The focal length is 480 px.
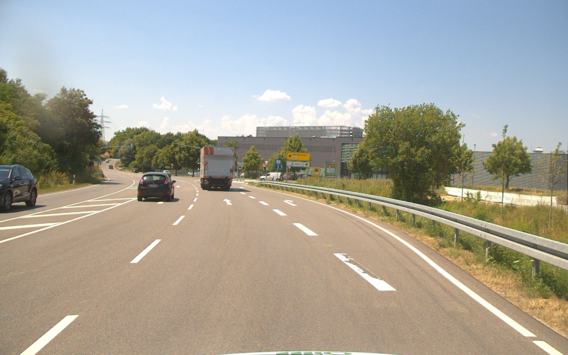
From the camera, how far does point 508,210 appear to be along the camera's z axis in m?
26.4

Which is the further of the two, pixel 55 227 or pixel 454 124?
pixel 454 124

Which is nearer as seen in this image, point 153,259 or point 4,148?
point 153,259

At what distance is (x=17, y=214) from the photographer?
53.9 feet

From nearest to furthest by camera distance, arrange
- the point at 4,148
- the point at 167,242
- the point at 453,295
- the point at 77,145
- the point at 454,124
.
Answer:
the point at 453,295
the point at 167,242
the point at 454,124
the point at 4,148
the point at 77,145

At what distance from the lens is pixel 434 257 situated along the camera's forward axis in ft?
30.9

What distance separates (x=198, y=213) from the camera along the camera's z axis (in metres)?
18.1

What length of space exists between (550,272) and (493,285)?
0.99 meters

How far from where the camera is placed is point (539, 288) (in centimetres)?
651

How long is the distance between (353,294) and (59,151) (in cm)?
5768

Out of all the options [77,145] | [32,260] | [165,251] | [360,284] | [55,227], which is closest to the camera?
[360,284]

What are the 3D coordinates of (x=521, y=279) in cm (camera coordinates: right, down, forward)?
(339, 145, 693)

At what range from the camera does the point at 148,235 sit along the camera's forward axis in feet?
38.1

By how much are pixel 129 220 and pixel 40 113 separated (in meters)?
40.3

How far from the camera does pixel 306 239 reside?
11516mm

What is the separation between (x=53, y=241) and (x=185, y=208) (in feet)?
33.6

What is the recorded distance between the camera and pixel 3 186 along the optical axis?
58.2 ft

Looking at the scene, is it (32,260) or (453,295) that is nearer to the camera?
(453,295)

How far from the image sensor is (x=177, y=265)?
800 cm

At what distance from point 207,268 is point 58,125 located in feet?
162

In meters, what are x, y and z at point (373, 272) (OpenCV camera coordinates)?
(1.38, 1.51, 7.73)

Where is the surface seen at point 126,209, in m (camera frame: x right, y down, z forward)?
(-6.53, 1.35, 19.17)

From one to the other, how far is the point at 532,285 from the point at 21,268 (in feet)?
24.9
